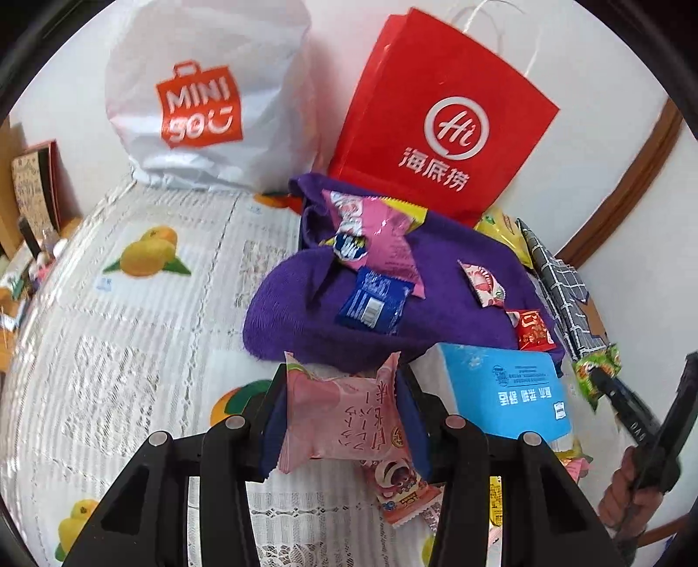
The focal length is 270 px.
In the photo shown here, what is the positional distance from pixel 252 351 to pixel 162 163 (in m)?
0.235

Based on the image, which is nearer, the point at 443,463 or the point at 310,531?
the point at 443,463

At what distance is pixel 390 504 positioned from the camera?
132 millimetres

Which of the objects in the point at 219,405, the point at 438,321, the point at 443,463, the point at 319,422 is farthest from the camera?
the point at 438,321

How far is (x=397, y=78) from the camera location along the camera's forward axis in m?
0.203

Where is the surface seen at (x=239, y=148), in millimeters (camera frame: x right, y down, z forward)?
(-105, -155, 221)

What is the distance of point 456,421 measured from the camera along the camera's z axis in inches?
2.93

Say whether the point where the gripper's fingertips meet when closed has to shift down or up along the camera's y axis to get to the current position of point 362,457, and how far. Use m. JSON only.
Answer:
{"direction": "down", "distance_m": 0.034}

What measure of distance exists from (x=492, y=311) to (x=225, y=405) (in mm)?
300

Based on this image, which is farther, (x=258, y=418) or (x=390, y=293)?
(x=390, y=293)

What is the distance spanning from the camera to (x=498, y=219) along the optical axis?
1.312 feet

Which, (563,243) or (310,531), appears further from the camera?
(563,243)

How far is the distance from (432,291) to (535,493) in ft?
0.816

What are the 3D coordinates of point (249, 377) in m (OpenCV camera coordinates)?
(-0.063, 0.049, 0.165)

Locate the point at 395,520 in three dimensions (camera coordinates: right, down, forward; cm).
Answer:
(3.3, 14.1, 12.9)

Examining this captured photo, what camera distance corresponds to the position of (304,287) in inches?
7.11

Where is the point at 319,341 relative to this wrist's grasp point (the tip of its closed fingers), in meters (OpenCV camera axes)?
(-0.015, -0.011, 0.034)

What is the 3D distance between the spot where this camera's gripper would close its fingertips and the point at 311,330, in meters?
0.041

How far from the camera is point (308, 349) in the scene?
0.167 metres

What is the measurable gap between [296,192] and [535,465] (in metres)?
0.310

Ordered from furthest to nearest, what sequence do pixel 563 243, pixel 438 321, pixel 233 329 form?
pixel 563 243, pixel 438 321, pixel 233 329

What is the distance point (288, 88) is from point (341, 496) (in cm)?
32.4

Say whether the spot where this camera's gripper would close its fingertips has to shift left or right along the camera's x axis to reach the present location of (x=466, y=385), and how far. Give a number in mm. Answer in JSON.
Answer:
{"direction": "right", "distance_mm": 74}

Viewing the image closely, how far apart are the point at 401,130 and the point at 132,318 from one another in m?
0.320

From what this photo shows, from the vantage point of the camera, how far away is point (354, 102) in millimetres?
281

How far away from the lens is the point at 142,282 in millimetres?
172

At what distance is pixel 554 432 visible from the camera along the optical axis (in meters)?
0.148
